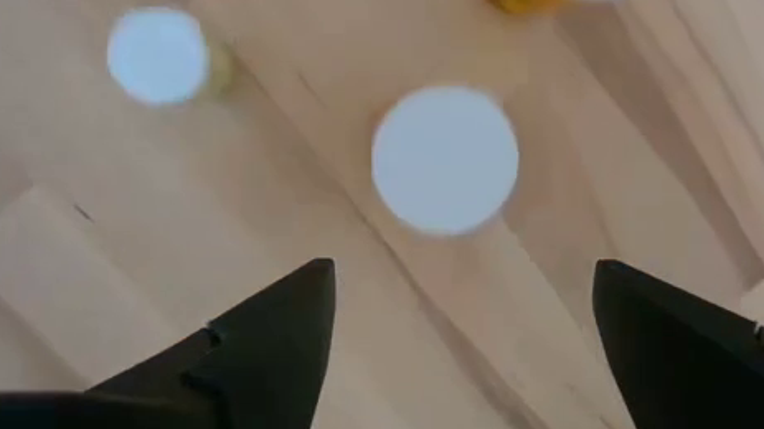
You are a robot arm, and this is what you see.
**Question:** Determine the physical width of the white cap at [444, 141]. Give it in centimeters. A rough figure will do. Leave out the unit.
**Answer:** 4

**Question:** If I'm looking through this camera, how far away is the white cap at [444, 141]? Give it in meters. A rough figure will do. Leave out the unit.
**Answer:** 0.16

